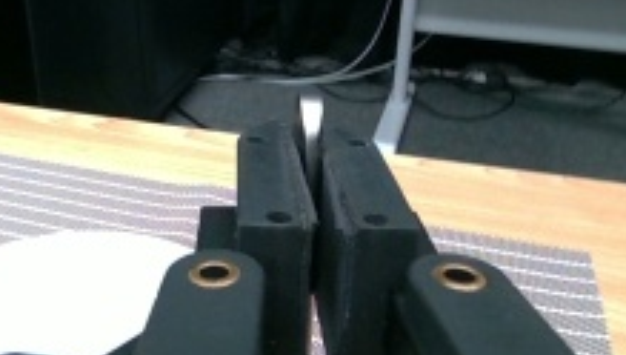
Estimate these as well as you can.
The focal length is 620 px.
Does the thin silver utensil handle at (307, 115) lie farther from the camera than point (252, 207)? yes
Which is farther from the spot the photo was taken from, point (424, 130) or point (375, 247)? point (424, 130)
please estimate depth for point (241, 124) 1.77 m
How far away from the viewer does point (384, 58) sit? 2.02 m
